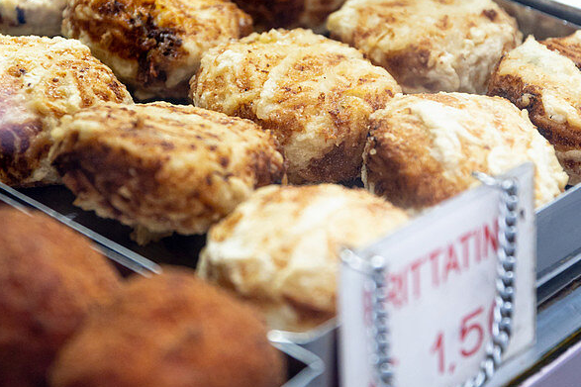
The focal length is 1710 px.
1. Can you tell how far the metal chain located at (495, 343) is from the camera (centimetres)? Leave out the unit.
54.9
2. Can you tell how far the golden brown fritter located at (163, 165) is from the camera (centimetres)? Leave out the unit.
56.7
3. Can you tell how far the round fried rice ball located at (159, 371) is from the camera (centimetres)? Leave out the unit.
48.0
4. Can you tell how far the white price card located at (432, 305) is from the camera (centimetres)? Leave out the unit.
52.1
